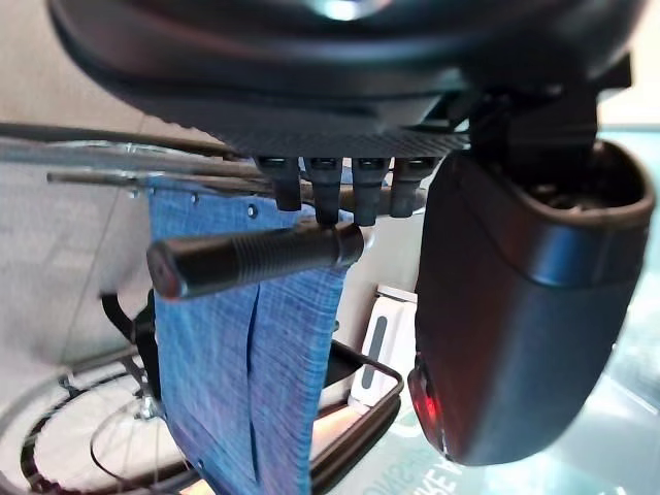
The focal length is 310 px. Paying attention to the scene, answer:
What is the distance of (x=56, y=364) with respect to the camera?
0.736 meters

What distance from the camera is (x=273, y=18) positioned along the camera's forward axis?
43 millimetres

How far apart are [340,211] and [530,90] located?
0.554ft

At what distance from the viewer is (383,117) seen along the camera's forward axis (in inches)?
2.34

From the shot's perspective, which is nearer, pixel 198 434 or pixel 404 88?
pixel 404 88

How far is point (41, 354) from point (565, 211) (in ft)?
3.313

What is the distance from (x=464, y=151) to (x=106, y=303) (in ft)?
3.120

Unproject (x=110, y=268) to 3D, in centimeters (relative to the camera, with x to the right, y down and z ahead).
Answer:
(-57.4, 2.0, 76.4)

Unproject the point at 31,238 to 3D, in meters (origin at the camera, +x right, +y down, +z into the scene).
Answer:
(-0.647, -0.045, 0.637)

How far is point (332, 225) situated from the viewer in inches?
6.45

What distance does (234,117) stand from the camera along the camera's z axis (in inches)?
2.44

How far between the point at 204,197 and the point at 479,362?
377 millimetres

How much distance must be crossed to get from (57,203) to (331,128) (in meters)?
0.842

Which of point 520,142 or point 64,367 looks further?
point 64,367

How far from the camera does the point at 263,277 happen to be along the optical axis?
150 mm

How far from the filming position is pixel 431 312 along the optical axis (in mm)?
90

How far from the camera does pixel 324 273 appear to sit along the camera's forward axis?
10.29 inches

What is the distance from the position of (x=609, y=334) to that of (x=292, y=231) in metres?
0.127

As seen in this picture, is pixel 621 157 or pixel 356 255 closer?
pixel 621 157

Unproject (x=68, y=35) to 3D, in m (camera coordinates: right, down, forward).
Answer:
(-0.043, -0.035, 0.048)

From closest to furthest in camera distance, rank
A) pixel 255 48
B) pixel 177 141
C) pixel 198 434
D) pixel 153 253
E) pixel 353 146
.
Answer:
pixel 255 48 < pixel 353 146 < pixel 153 253 < pixel 177 141 < pixel 198 434

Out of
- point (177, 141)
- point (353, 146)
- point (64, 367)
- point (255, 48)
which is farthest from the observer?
point (64, 367)

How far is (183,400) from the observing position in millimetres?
510
